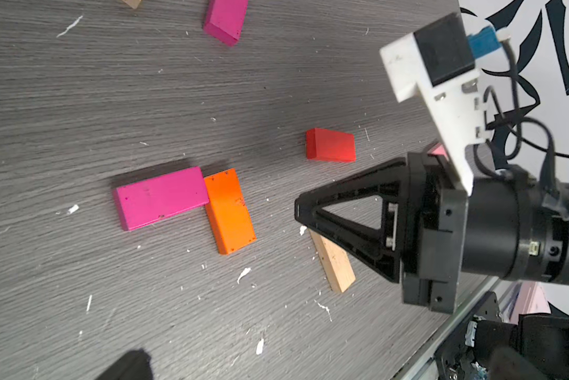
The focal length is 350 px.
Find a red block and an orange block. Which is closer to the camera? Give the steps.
Red block: at (328, 144), depth: about 37.2 cm
Orange block: at (227, 212), depth: about 28.0 cm
Compare the depths: 28.0 < 37.2
Answer: orange block
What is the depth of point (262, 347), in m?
0.30
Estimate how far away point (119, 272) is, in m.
0.24
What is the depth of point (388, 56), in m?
0.19
